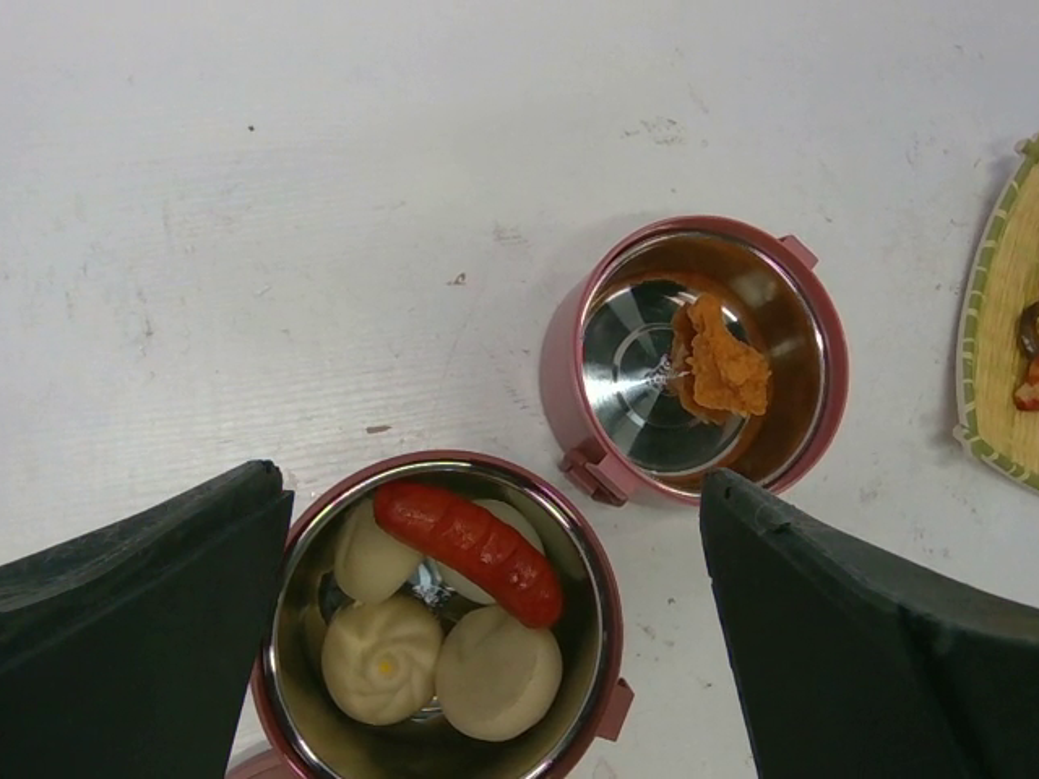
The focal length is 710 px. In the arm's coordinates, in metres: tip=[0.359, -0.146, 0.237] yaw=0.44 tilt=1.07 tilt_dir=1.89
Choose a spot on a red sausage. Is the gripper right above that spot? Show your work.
Red sausage: at (429, 518)
Going straight down, the gripper lands at: (431, 497)
Gap right in the image: about -0.001 m
Gap up in the image: about -0.009 m
Image right, in the arm's axes = (cos(yaw), sin(yaw)) = (cos(0.44), sin(0.44)) = (0.905, 0.426)
Image up, in the arm's axes = (-sin(yaw), cos(yaw)) = (-0.426, 0.905)
Move = gap right * image right + gap up * image up = -0.001 * (0.905, 0.426) + (-0.009) * (-0.426, 0.905) = (0.003, -0.009) m
New position = tip + move = (0.359, -0.146) + (0.003, -0.009) = (0.362, -0.155) m
Distance to move = sqrt(0.003^2 + (-0.009)^2) = 0.009 m
Lined up (within 0.02 m)? 0.009 < 0.02, so yes
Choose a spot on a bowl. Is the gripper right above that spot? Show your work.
Bowl: at (687, 258)
Going straight down, the gripper lands at: (431, 497)
Gap right in the image: about 0.137 m
Gap up in the image: about 0.130 m
Image right, in the arm's axes = (cos(yaw), sin(yaw)) = (cos(0.44), sin(0.44)) = (0.905, 0.426)
Image up, in the arm's axes = (-sin(yaw), cos(yaw)) = (-0.426, 0.905)
Move = gap right * image right + gap up * image up = 0.137 * (0.905, 0.426) + 0.130 * (-0.426, 0.905) = (0.069, 0.176) m
New position = tip + move = (0.359, -0.146) + (0.069, 0.176) = (0.428, 0.030) m
Distance to move = sqrt(0.069^2 + 0.176^2) = 0.189 m
Lined up (within 0.02 m)? 0.189 >= 0.02, so no
